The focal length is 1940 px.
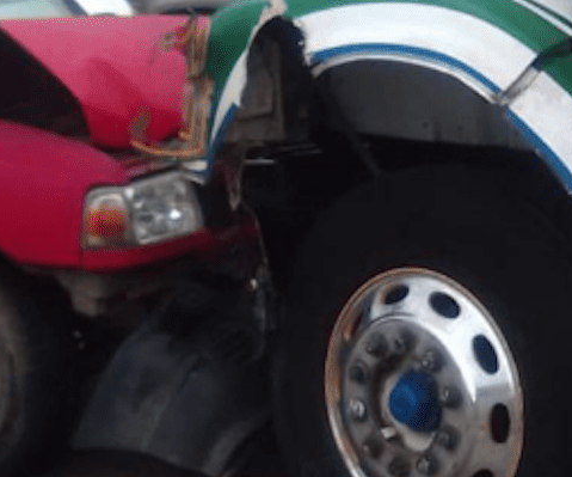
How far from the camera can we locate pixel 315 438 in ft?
15.6

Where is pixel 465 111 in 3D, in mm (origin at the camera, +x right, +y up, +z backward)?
(439, 310, -4746)

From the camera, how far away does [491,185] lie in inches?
178

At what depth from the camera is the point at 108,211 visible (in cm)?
544

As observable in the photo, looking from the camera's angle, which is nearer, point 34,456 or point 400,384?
point 400,384

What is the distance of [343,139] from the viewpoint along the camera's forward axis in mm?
5171

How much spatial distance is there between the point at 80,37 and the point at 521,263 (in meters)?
1.97

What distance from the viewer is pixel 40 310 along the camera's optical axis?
18.9 feet

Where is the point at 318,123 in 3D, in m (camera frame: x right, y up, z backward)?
(0.08, 0.30, -5.08)

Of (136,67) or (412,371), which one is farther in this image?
(136,67)

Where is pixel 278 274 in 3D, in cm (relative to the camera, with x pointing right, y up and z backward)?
(-2, -10, -529)

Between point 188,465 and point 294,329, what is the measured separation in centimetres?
74

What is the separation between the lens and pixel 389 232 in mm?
4601

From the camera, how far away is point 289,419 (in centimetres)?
484

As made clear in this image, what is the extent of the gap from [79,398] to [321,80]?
1.45 meters

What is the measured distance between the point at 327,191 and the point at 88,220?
26.7 inches

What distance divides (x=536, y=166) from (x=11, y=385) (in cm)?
183

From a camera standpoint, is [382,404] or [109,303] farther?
[109,303]

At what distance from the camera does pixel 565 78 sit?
4.23 meters

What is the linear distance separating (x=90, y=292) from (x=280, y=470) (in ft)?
2.86

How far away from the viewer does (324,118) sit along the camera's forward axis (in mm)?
5072
